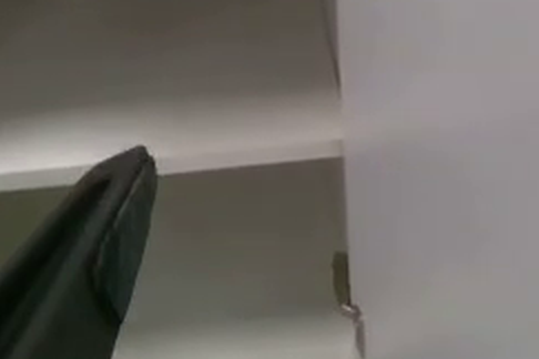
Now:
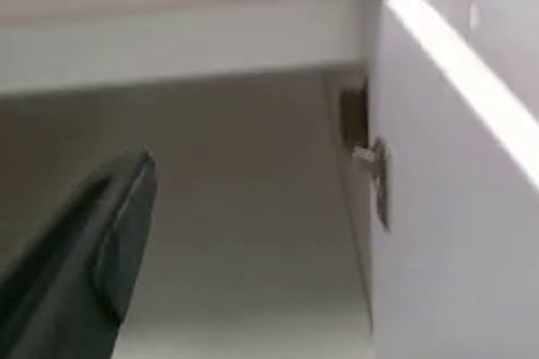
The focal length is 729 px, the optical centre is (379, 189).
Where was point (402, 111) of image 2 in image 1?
out of view
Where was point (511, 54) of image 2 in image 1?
out of view
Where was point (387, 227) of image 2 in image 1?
out of view
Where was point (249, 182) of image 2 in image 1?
out of view
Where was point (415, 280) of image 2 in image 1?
out of view
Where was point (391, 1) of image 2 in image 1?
out of view
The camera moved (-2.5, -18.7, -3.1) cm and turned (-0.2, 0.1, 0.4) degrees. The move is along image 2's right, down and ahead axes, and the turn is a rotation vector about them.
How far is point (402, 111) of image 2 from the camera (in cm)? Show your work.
Match in image 1: out of view, so can't triangulate
Depth ≈ 35.9 cm
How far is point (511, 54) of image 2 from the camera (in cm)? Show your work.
Match in image 1: out of view, so can't triangulate
Depth ≈ 110.9 cm
